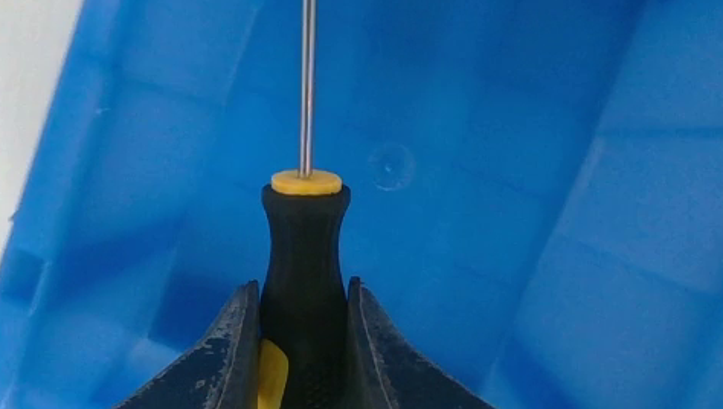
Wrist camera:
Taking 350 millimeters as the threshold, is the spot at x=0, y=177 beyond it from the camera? no
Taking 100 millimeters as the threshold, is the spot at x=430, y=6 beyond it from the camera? yes
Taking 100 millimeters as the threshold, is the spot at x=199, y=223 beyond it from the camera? yes
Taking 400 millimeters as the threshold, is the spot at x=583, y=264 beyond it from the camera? no
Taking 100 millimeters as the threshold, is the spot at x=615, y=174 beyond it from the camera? yes
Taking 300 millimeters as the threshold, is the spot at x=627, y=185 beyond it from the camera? no
